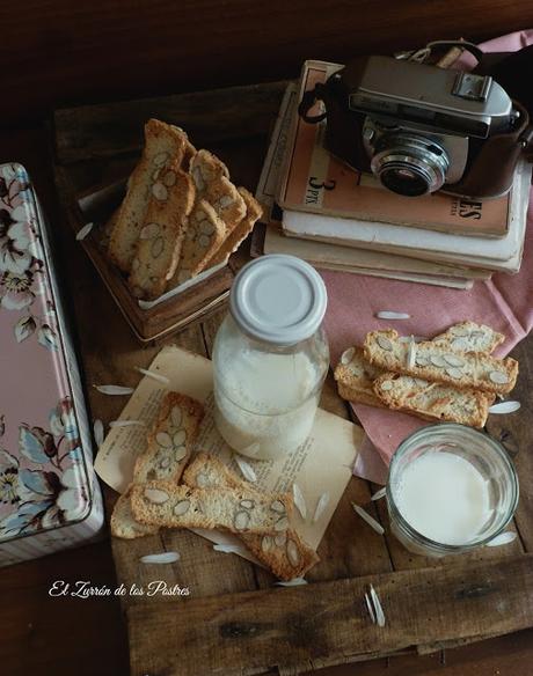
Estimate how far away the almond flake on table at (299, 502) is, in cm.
65.5
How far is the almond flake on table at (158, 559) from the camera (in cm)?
63.8
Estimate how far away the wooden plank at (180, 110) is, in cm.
77.9
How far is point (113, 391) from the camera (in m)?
0.692
